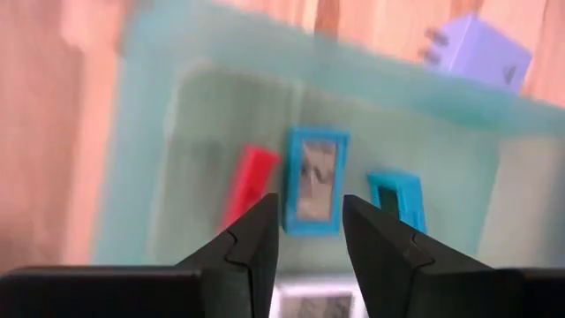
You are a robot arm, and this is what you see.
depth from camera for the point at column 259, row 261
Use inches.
That's 2.7 in.
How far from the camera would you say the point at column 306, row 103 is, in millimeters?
Somewhere near 188 mm.
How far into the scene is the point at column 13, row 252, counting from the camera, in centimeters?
It's about 15.5 cm away.
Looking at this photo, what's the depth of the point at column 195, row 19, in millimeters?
Close to 167 mm.
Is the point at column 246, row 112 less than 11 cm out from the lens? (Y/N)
N
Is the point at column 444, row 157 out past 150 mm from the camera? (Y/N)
Y
